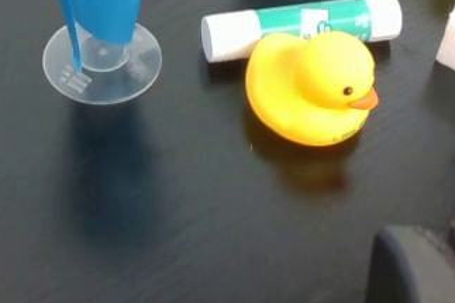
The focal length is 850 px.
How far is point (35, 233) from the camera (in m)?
0.32
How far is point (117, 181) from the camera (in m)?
0.34
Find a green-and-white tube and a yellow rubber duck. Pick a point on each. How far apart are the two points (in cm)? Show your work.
Green-and-white tube: pixel (230, 34), depth ≈ 36.9 cm
Yellow rubber duck: pixel (309, 89), depth ≈ 33.3 cm
Gap across the image ≈ 3.4 cm
Depth gap = 36.9 - 33.3 = 3.6 cm
Total distance = sqrt(gap across the image^2 + depth gap^2) = sqrt(3.4^2 + 3.6^2) = 5.0 cm
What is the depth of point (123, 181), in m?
0.34
